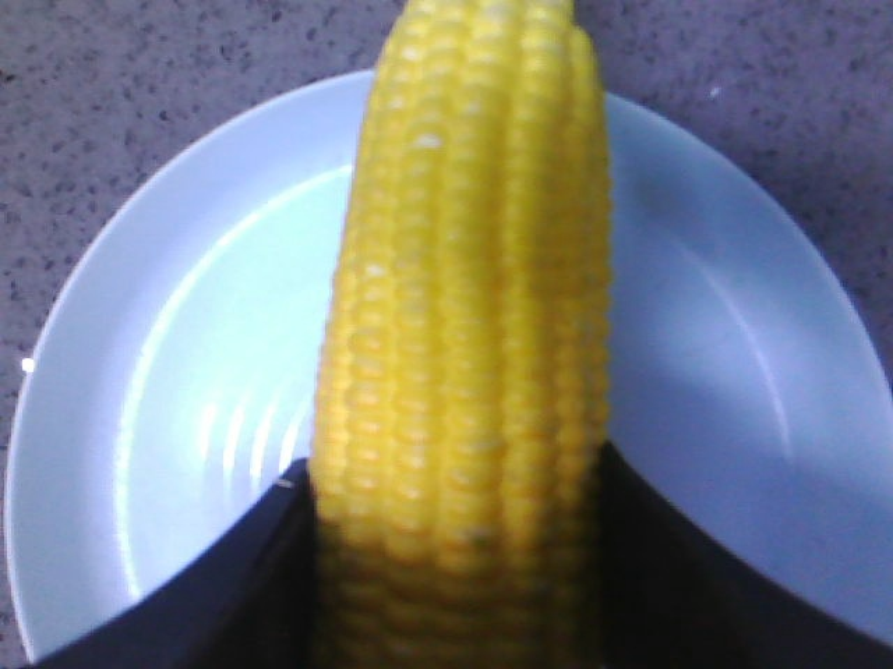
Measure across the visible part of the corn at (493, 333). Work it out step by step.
Real span ~ 4.3 cm
Edge pixels: (327, 332), (606, 335)
Span in the image = sqrt((606 - 327)**2 + (335 - 332)**2) = 279 px
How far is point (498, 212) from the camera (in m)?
0.098
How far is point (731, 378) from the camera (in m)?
0.144
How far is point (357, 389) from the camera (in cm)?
9.9
